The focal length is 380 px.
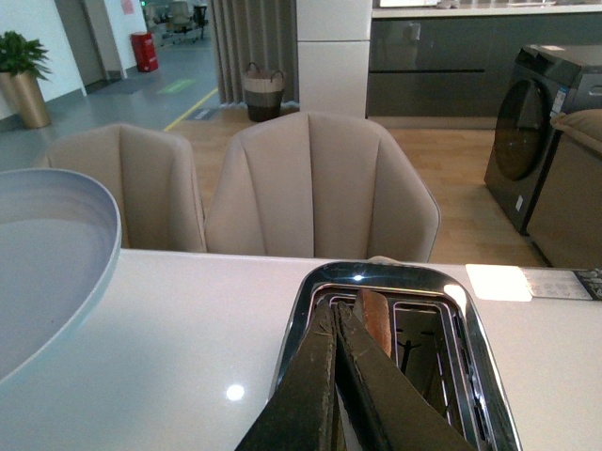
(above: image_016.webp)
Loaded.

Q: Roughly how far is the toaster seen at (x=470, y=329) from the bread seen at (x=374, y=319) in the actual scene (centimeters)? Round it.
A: 10
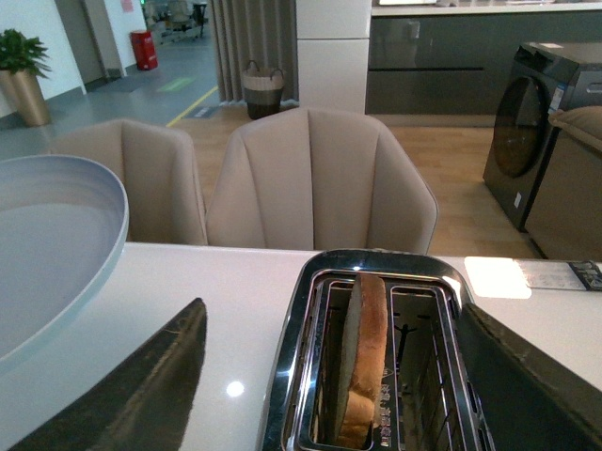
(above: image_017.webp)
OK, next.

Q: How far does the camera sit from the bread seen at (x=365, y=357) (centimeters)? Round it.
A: 22
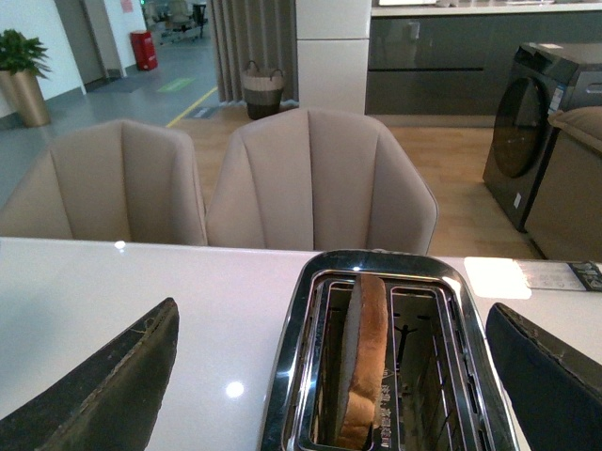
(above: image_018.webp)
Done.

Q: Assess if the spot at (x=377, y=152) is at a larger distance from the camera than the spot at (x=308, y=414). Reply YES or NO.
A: YES
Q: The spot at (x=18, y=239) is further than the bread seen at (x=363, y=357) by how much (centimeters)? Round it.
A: 54
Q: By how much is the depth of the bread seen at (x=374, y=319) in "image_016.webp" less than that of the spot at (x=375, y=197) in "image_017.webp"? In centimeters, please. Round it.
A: 63
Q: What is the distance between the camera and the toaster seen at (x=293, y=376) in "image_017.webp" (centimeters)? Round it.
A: 25
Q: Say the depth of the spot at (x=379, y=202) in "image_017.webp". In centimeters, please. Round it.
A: 86
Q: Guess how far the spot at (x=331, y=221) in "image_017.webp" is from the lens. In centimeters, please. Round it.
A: 90
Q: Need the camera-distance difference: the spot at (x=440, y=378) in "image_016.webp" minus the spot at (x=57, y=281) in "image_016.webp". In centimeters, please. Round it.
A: 5
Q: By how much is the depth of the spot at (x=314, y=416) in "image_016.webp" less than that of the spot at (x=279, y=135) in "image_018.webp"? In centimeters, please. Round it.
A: 77
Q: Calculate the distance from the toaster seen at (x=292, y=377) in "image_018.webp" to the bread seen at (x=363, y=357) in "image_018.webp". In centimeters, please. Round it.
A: 6
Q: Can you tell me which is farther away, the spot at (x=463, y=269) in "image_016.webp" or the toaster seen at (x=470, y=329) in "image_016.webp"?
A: spot at (x=463, y=269) in "image_016.webp"
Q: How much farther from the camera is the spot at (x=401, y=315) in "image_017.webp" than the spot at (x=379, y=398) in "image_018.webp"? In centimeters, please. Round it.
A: 11
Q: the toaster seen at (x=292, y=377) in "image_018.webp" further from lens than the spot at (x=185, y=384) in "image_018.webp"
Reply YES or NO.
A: NO
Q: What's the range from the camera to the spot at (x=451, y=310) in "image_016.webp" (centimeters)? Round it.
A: 31
